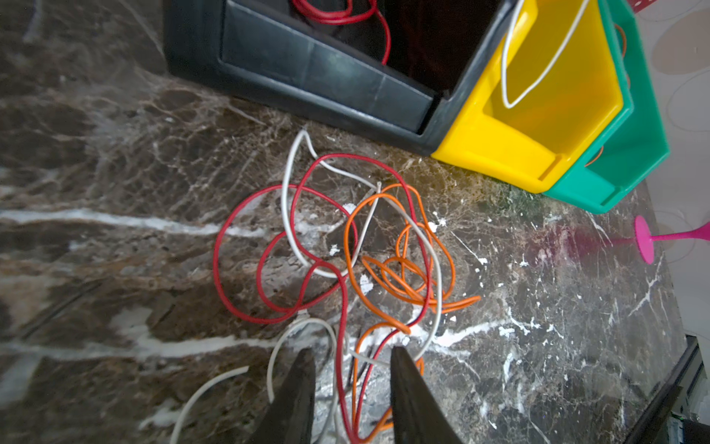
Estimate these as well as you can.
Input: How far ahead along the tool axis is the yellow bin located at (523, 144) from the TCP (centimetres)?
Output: 9.9 centimetres
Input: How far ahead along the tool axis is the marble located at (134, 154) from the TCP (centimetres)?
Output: 3.3 centimetres
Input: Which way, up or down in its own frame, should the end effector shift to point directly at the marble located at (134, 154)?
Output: up
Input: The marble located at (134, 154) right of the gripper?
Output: no
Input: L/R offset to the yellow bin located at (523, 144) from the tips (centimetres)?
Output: 10.9 centimetres right
